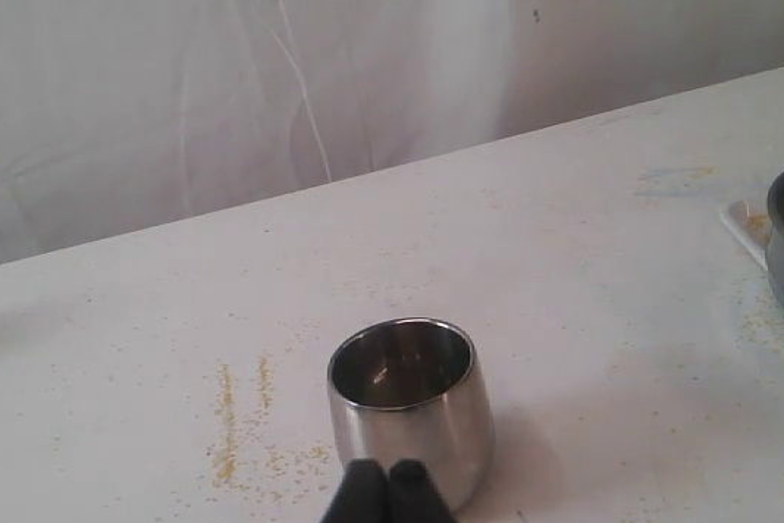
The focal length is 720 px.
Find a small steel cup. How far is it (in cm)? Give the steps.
Position in the image: (405, 388)
Edges: (333, 430), (488, 404)
Size in pixels = sqrt((488 - 333)**2 + (430 - 404)**2) = 157 px
Physical size ~ 7.1 cm
Distance from the camera = focal length * physical size / size in pixels = 720 * 7.1 / 157 = 32.6 cm
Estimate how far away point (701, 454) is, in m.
0.337
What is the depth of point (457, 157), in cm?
72.1
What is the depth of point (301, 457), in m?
0.382
